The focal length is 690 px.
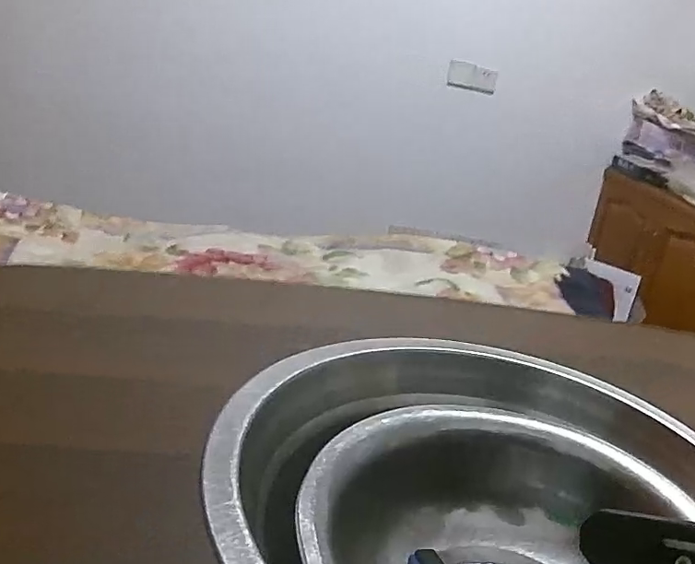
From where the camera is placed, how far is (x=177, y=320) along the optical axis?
409 millimetres

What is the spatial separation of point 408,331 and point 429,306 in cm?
5.4

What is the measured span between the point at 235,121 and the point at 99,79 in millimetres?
463

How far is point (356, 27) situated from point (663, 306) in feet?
4.270

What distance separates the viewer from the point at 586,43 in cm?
223.4

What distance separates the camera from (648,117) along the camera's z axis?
2.197 m

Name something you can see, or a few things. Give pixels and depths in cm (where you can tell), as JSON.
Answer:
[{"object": "floral cover", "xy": [246, 250], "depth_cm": 142.5}, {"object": "smaller bowl", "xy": [429, 499], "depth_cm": 20.4}, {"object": "dark wooden table", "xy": [16, 434], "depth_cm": 27.2}, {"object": "larger bowl", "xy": [237, 499]}]

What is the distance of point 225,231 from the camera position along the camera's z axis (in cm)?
152.2

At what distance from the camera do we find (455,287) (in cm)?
141.6

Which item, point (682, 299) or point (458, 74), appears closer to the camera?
point (682, 299)

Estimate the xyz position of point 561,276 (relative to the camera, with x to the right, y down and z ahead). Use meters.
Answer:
(0.511, -0.025, 1.593)

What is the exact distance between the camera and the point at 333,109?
2194 mm

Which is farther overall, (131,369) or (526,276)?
(526,276)

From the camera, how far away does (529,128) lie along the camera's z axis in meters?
2.312

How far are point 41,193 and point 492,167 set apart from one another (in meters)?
1.521

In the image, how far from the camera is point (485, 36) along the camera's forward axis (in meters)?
2.182

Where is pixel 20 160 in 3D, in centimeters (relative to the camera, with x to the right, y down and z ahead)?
(-106.0, -43.6, 205.8)

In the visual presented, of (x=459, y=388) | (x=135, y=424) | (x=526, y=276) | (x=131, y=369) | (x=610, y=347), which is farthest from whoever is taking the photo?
(x=526, y=276)
